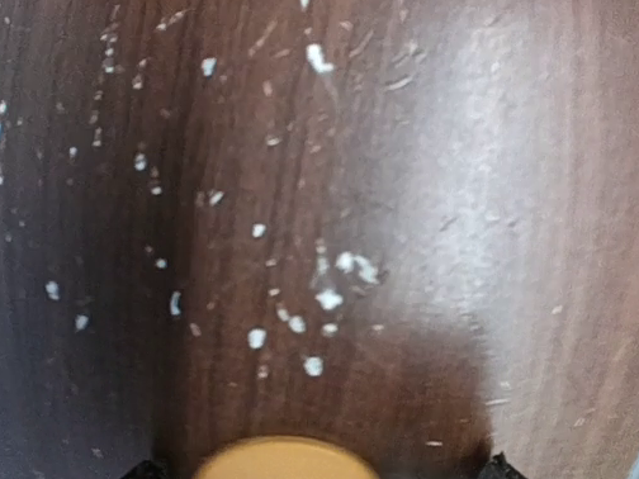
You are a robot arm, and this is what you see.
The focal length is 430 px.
**Question:** From the camera, how far is the point at (348, 262)? Round it.
**Answer:** It's about 8 centimeters away.

**Question:** Depth to the point at (23, 210), please. Round it.
**Answer:** Looks like 8 centimeters.

**Question:** Determine the distance from the point at (348, 262) to the point at (625, 337). Round it.
**Answer:** It comes to 8 centimeters.

